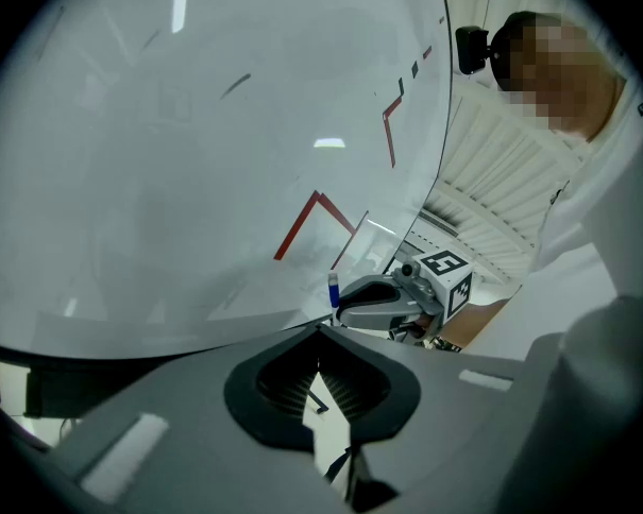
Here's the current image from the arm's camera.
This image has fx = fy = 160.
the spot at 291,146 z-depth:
4.1 inches
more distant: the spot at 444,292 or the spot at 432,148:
the spot at 432,148
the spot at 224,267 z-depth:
4.7 inches
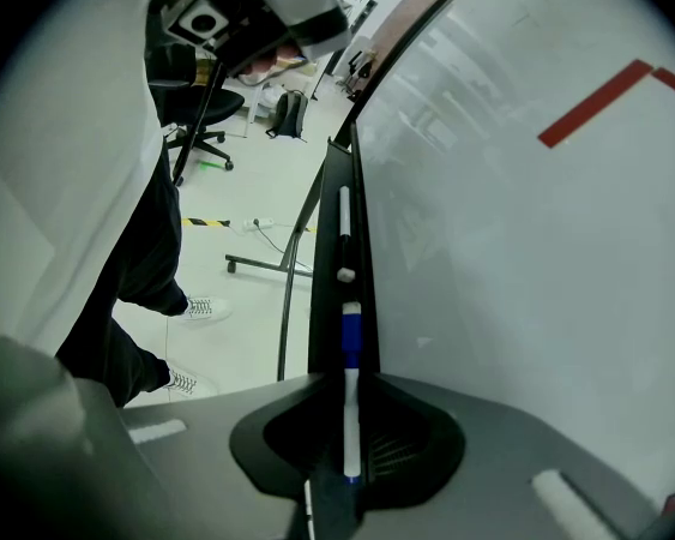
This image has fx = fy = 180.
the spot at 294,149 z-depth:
62.0 inches
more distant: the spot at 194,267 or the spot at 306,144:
the spot at 306,144
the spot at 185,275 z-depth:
32.2 inches
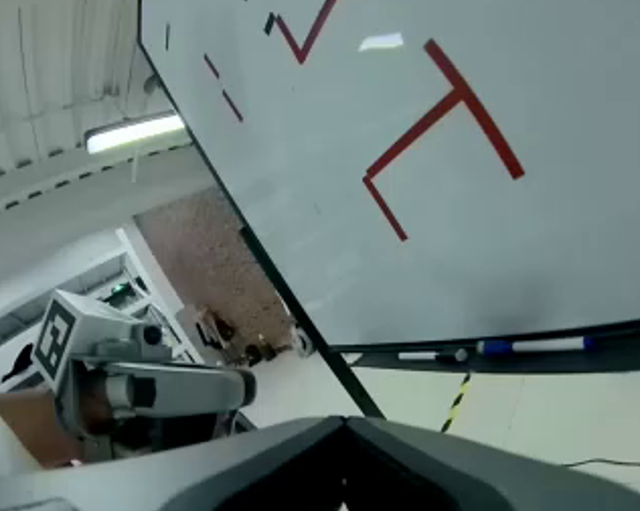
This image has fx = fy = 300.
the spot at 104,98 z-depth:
72.9 inches
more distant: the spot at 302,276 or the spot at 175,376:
the spot at 302,276
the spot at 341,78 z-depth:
10.8 inches
